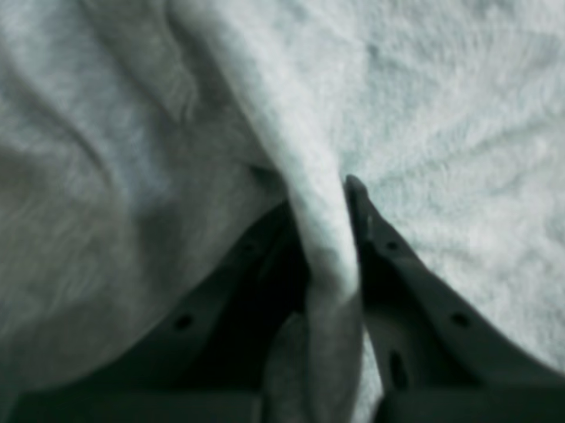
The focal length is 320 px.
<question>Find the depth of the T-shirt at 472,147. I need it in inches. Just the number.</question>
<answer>4.6</answer>
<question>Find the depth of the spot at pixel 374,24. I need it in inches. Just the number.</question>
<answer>4.6</answer>
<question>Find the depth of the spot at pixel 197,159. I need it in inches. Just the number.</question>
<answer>4.7</answer>
